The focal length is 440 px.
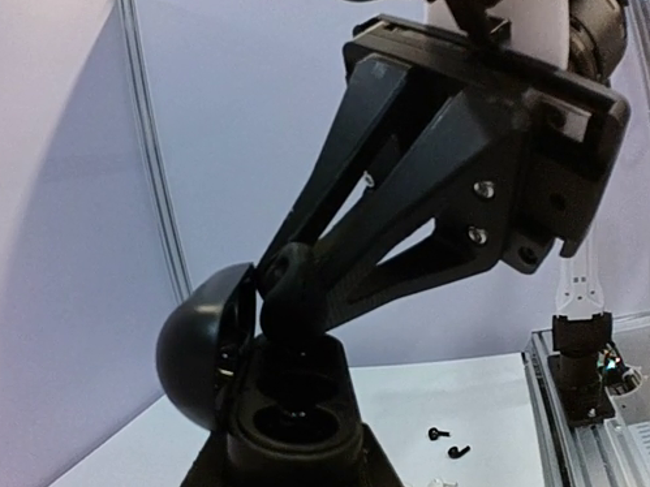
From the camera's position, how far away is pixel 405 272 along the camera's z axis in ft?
0.438

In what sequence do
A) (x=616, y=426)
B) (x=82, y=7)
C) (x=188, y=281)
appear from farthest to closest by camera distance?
(x=188, y=281)
(x=82, y=7)
(x=616, y=426)

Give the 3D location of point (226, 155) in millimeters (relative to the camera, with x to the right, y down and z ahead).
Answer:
(-207, -184, 901)

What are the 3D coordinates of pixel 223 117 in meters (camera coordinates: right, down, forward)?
(-0.211, -0.262, 0.884)

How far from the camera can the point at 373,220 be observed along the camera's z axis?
0.109 metres

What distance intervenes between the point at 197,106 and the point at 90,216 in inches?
13.05

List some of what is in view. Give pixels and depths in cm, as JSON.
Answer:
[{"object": "open case", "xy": [291, 422], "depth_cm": 8.0}]

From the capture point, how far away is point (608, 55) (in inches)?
6.00

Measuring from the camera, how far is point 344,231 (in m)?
0.112

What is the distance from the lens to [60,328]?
653 mm

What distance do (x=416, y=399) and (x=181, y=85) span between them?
78.6 centimetres

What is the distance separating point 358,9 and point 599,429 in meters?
0.795

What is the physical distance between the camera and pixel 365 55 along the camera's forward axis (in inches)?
5.28

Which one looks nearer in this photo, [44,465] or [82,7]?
[44,465]

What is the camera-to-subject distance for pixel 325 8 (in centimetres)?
77.1

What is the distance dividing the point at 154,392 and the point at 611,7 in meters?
0.960

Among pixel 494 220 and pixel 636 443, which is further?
pixel 636 443

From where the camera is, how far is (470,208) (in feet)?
0.419
